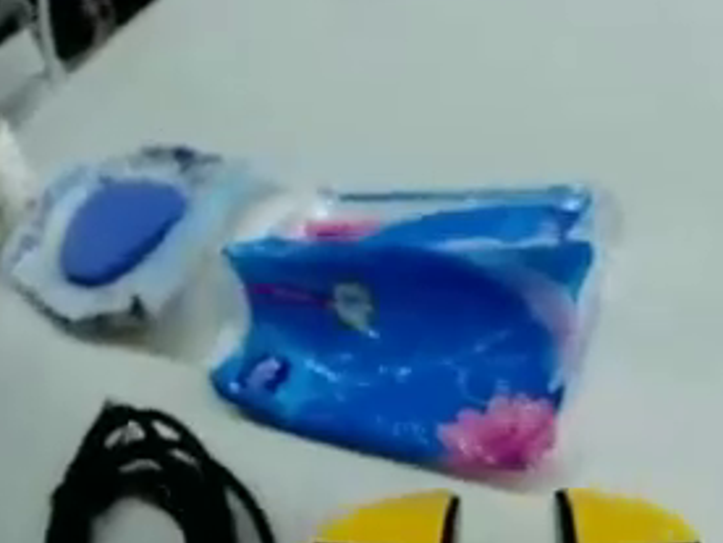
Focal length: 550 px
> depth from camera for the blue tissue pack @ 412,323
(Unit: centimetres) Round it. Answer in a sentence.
The distance from the camera to the blue tissue pack @ 412,323 is 18cm.
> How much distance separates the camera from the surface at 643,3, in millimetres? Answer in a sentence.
Measured from the camera, the surface at 643,3 is 282mm away.
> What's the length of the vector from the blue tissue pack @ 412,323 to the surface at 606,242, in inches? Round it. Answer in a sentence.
The blue tissue pack @ 412,323 and the surface at 606,242 sit about 3in from each other.
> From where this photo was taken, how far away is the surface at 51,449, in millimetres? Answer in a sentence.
Measured from the camera, the surface at 51,449 is 228mm away.
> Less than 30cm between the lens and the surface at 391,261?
yes
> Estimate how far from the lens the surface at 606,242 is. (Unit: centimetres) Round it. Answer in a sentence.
The z-distance from the camera to the surface at 606,242 is 18cm.
